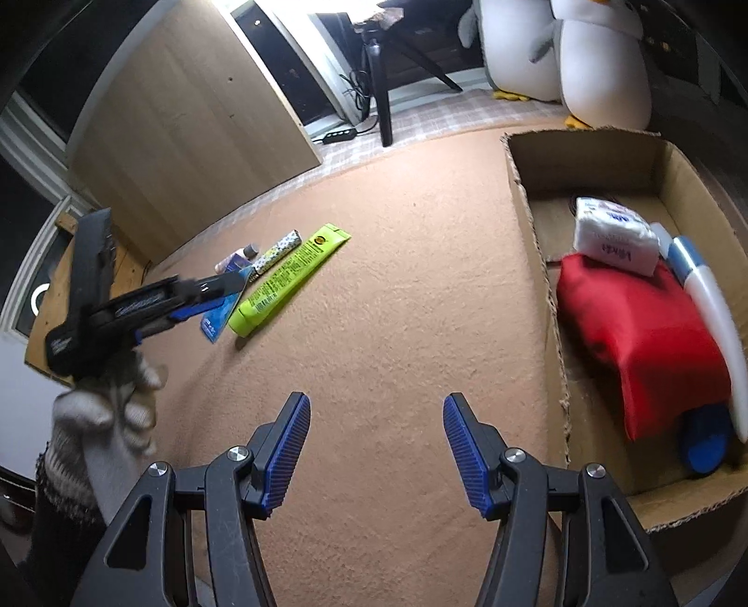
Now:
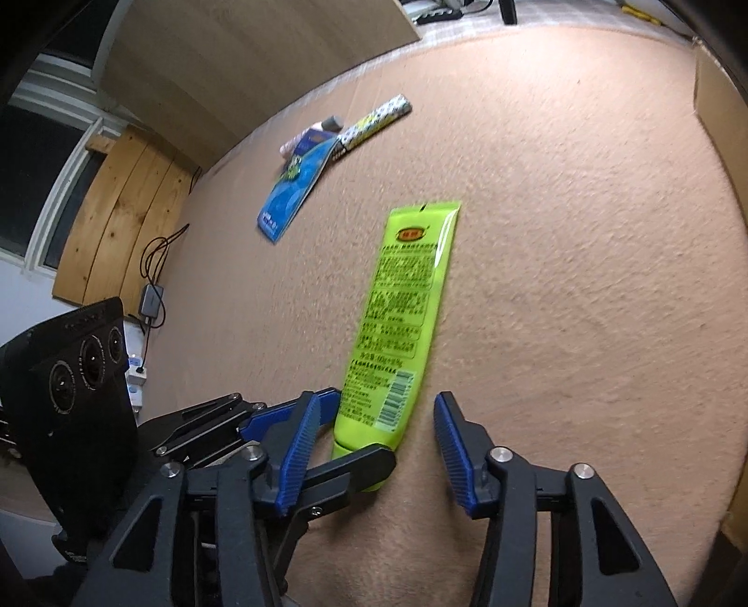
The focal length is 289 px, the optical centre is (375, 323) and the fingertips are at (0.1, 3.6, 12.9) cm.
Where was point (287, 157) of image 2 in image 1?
[220, 274]
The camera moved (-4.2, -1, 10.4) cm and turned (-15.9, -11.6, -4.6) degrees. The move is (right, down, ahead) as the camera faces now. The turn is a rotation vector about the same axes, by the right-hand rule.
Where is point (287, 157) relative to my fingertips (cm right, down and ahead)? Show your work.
In image 1: (220, 274)
Lens distortion: too large to triangulate
Depth by eye ≈ 25.8 cm
Right of the camera ≈ -9.3 cm
Down from the camera ≈ -17.6 cm
From the fingertips = (right, down, depth) - fingertips = (-9.3, -17.6, 25.8) - (0.1, 3.6, 12.9) = (-9.4, -21.2, 12.9) cm
Between the fingers? no
